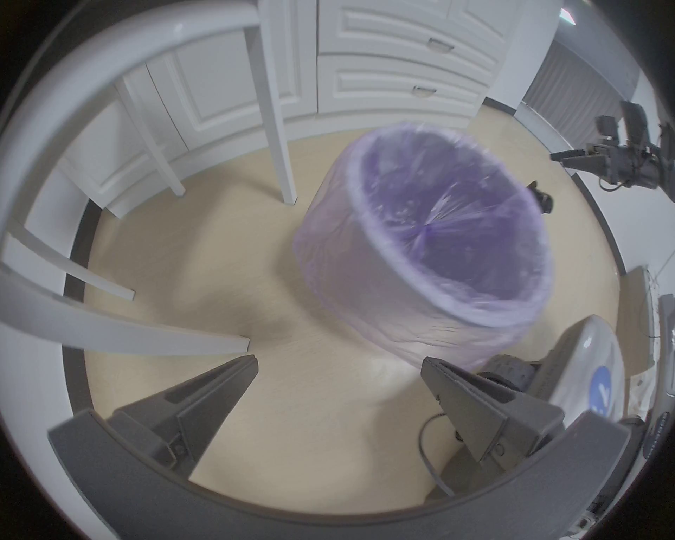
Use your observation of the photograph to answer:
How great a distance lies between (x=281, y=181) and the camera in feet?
1.15

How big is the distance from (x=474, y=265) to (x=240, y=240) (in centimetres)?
43.3

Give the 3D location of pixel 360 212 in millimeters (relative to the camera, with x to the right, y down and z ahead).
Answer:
(15, -38, 117)

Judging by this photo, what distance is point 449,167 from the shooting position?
19.8cm

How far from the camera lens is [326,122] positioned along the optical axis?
0.50 m

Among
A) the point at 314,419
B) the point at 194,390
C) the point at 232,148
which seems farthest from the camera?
the point at 232,148

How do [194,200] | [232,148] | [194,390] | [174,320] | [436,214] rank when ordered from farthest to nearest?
[232,148] > [194,200] > [174,320] > [436,214] > [194,390]

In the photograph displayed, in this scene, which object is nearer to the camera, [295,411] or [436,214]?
[436,214]

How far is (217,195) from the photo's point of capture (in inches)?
16.77

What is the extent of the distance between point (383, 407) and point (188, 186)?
76.9 centimetres

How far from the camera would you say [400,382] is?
286 millimetres

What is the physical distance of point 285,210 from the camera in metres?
0.41

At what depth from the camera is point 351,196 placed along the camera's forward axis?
0.396 feet

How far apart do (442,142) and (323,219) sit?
184 mm

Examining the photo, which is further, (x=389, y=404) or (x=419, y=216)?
(x=389, y=404)

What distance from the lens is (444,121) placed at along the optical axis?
601mm

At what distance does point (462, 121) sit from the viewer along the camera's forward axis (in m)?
0.62

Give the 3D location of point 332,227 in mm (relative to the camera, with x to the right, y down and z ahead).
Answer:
(-4, -35, 148)

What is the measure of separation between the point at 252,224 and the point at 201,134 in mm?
330

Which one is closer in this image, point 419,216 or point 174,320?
point 419,216

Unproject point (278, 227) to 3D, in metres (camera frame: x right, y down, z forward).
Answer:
(-0.131, -0.095, 0.390)

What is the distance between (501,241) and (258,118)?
2.050 ft

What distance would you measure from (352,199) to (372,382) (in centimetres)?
30.0
